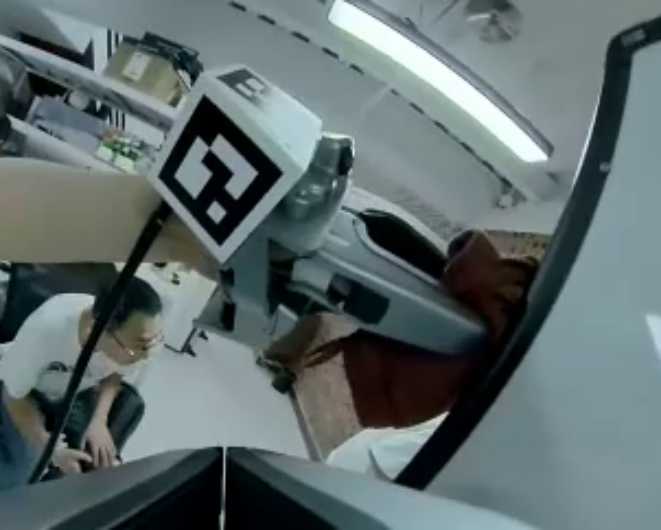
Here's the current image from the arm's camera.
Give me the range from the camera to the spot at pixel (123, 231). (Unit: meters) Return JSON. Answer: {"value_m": 0.206}
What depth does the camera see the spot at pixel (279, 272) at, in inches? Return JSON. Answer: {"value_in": 6.5}
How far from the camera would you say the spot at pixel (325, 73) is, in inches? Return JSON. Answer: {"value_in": 81.7}
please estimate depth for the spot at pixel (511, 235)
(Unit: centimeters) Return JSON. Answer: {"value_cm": 225.1}
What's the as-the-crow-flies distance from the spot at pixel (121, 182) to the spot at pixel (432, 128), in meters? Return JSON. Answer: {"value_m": 2.410}
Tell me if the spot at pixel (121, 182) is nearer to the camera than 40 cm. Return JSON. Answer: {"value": true}
